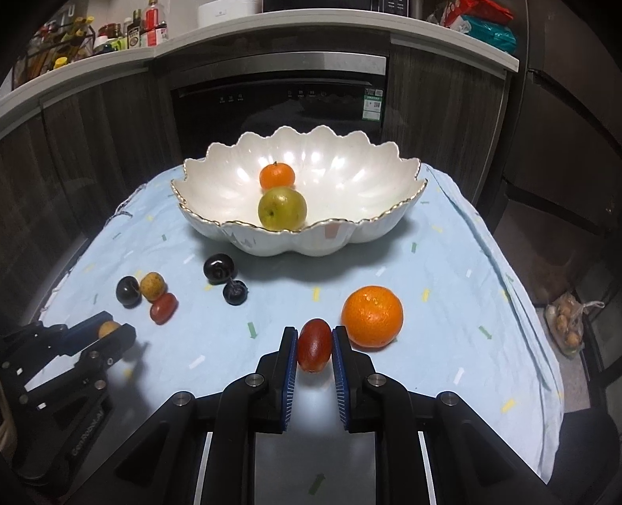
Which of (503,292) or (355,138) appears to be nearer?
(503,292)

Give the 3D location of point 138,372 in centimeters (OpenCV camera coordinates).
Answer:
(-13.5, 9.0, 13.6)

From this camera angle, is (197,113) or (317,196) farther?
(197,113)

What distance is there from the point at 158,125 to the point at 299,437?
0.799m

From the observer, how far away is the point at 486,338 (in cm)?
15.3

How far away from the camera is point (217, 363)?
0.151 m

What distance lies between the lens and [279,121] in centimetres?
56.1

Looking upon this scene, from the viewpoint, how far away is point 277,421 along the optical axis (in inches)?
2.31

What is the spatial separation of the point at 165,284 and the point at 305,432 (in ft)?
0.593

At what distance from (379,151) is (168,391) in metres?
0.363

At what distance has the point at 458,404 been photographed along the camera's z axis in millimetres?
55

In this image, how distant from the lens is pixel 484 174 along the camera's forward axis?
542mm

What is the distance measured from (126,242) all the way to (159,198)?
10.7cm

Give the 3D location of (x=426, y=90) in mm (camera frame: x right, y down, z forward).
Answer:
(271, -394, 440)

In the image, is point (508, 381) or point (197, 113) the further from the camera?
point (197, 113)

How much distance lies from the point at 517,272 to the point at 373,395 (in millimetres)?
861

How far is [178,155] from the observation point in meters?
0.646

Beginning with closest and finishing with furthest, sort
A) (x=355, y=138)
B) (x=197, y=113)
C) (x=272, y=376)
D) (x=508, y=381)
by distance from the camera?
(x=272, y=376)
(x=508, y=381)
(x=355, y=138)
(x=197, y=113)

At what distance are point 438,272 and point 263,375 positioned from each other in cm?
19.7

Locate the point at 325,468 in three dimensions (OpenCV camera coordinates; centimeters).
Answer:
(0.8, 12.3, 9.8)

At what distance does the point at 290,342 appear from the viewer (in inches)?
4.00

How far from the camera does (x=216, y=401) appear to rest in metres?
0.064

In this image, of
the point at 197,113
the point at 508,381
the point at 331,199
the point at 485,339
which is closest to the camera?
the point at 508,381
